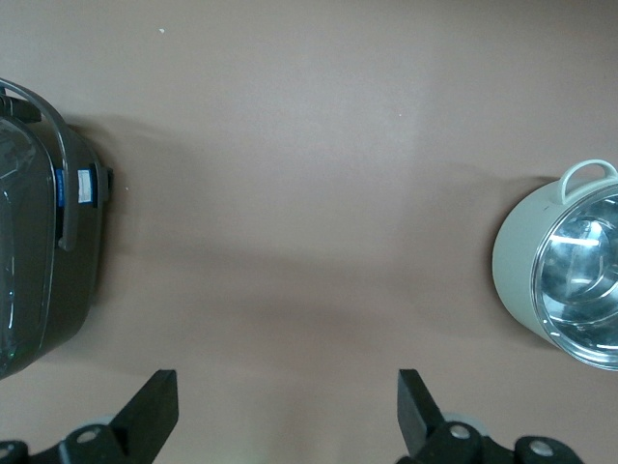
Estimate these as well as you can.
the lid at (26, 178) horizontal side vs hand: left
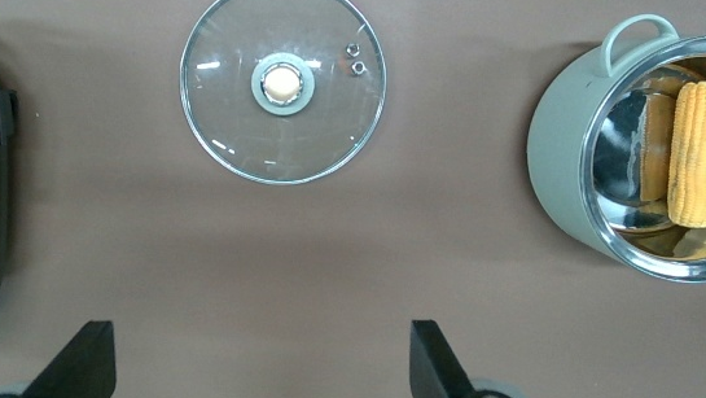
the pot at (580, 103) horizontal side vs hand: right
